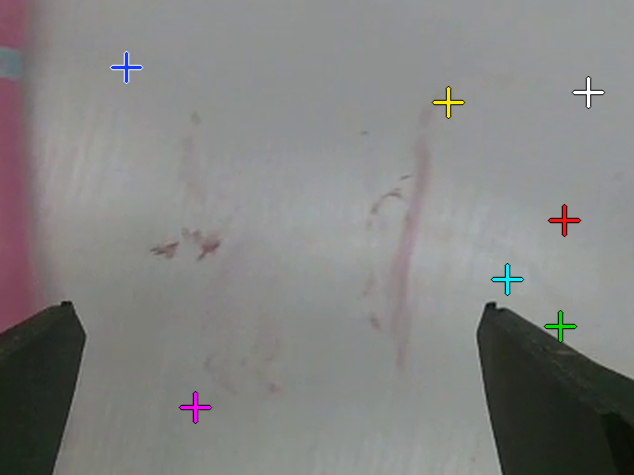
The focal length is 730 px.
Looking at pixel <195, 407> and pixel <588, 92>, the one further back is pixel <588, 92>.
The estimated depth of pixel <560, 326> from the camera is 31.6 centimeters.
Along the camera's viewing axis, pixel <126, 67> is 26.5 centimeters out.
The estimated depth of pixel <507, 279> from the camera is 30.8 centimeters.
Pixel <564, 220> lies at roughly 31.6 centimeters from the camera.
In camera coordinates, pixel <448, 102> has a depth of 30.1 centimeters.
